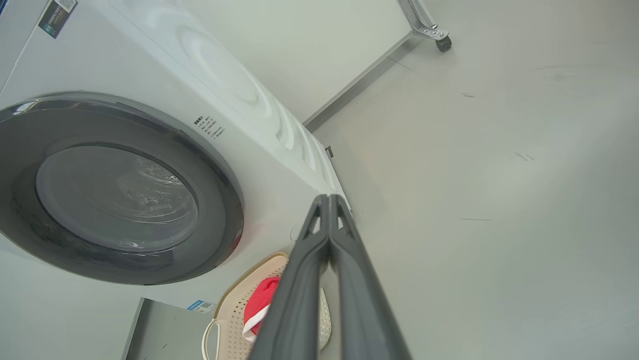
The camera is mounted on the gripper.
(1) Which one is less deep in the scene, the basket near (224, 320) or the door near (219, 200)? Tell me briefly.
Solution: The door is closer.
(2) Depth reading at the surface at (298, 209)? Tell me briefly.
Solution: About 57.9 cm.
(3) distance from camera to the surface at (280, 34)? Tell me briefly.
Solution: Somewhere near 86.2 cm.
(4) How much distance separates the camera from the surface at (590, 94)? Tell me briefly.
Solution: About 46.1 cm.
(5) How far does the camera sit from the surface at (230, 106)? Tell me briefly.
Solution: 45.3 cm or so.
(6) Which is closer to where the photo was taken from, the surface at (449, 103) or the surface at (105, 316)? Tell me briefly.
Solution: It looks like the surface at (449, 103) is nearer.
